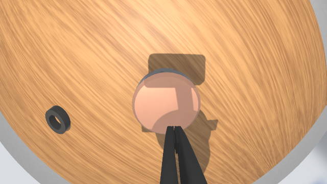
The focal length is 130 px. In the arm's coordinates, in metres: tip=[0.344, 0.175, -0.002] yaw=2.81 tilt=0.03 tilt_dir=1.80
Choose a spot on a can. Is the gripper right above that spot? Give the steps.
Can: pixel (165, 101)
Where the gripper would land: (170, 109)
Gap right in the image ≈ -0.006 m
Gap up in the image ≈ 0.012 m
Image right, in the arm's axes = (cos(yaw), sin(yaw)) = (cos(2.81), sin(2.81)) = (-0.946, 0.326)
Image up, in the arm's axes = (-sin(yaw), cos(yaw)) = (-0.326, -0.946)
Move = gap right × image right + gap up × image up = -0.006 × (-0.946, 0.326) + 0.012 × (-0.326, -0.946) = (0.002, -0.013) m
Goal = tip + move = (0.344, 0.175) + (0.002, -0.013) = (0.346, 0.162) m
Length of the move = √(0.002² + (-0.013)²) = 0.013 m
Lined up (within 0.02 m)? 0.013 < 0.02, so yes
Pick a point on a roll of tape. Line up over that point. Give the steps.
Roll of tape: pixel (61, 117)
Where the gripper would land: (170, 109)
Gap right in the image ≈ -0.185 m
Gap up in the image ≈ -0.031 m
Image right, in the arm's axes = (cos(yaw), sin(yaw)) = (cos(2.81), sin(2.81)) = (-0.946, 0.326)
Image up, in the arm's axes = (-sin(yaw), cos(yaw)) = (-0.326, -0.946)
Move = gap right × image right + gap up × image up = -0.185 × (-0.946, 0.326) + (-0.031) × (-0.326, -0.946) = (0.185, -0.031) m
Goal = tip + move = (0.344, 0.175) + (0.185, -0.031) = (0.529, 0.144) m
Length of the move = √(0.185² + (-0.031)²) = 0.188 m
Lined up before the move (within 0.02 m)? 0.188 ≥ 0.02, so no
